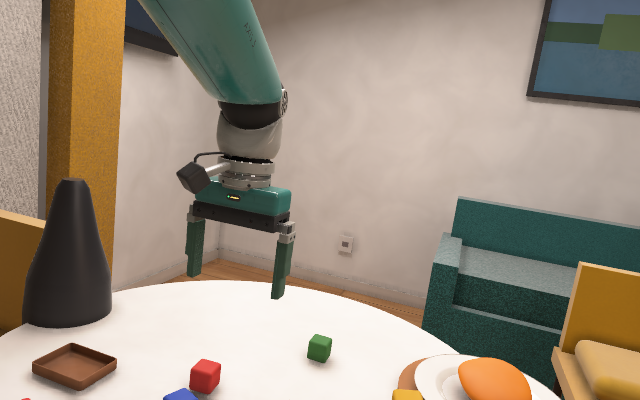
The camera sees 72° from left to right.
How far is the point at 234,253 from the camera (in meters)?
3.688

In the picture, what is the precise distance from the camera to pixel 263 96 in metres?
0.458

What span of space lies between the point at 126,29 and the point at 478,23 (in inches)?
84.55

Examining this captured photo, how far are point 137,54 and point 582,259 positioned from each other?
277.1 centimetres

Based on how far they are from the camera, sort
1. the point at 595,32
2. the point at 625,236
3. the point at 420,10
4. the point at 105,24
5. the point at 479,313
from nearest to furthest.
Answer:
the point at 105,24 → the point at 479,313 → the point at 625,236 → the point at 595,32 → the point at 420,10

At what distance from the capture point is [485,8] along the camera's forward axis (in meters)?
2.866

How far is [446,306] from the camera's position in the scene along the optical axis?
6.910 feet

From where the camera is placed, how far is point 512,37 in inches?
111.63

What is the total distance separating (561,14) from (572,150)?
0.837 metres

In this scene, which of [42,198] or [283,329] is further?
[42,198]

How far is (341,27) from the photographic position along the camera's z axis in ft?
10.452

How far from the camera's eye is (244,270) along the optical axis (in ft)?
11.612

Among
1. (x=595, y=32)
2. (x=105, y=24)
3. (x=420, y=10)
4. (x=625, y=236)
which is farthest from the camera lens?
(x=420, y=10)

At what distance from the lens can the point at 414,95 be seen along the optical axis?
307.8 cm

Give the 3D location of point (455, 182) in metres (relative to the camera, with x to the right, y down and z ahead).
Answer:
(0.939, -0.121, 3.060)

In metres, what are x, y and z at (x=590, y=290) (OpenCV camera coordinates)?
(1.030, 0.345, 1.680)

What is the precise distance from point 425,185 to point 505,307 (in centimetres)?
122.9

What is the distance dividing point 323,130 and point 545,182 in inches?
61.64

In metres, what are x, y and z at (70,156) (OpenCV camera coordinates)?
(-1.051, -0.183, 1.859)

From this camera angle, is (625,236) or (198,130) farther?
(198,130)

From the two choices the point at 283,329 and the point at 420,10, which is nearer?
the point at 283,329

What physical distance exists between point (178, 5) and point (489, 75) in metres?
2.950

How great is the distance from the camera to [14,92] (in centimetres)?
169.0
